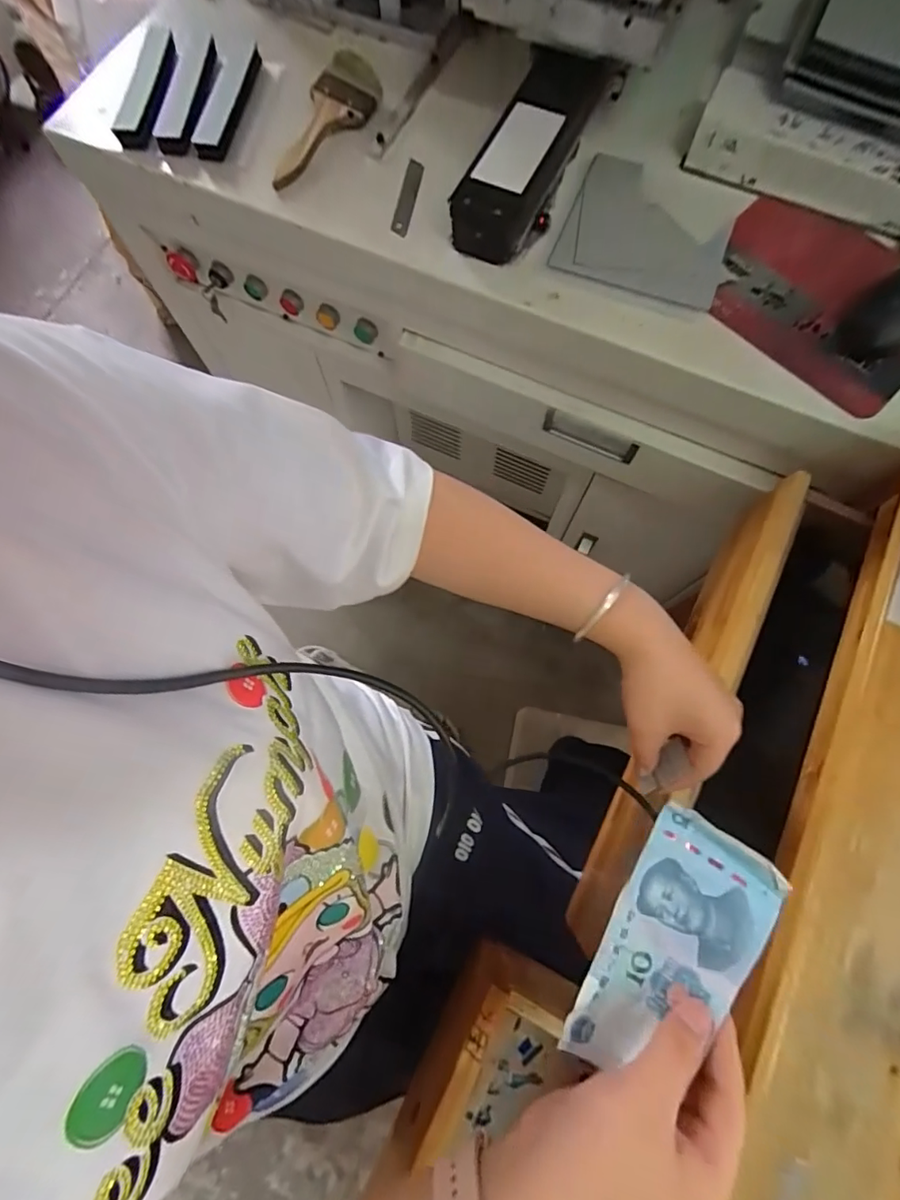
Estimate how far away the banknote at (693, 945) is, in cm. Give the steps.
Edges: (721, 830), (604, 1071)
Physical span across the view ≈ 13.8 cm
Span in pixels = sqrt((721 - 604)^2 + (1071 - 830)^2) = 268 px
Focal length ≈ 520 px
Depth = focal length * physical span / span in pixels = 520 * 13.8 / 268 = 26.8 cm
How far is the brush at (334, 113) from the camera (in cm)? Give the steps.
Edges: (368, 62), (276, 190)
Physical span across the view ≈ 16.3 cm
Span in pixels = sqrt((368 - 276)^2 + (190 - 62)^2) = 158 px
Depth = focal length * physical span / span in pixels = 520 * 16.3 / 158 = 53.6 cm
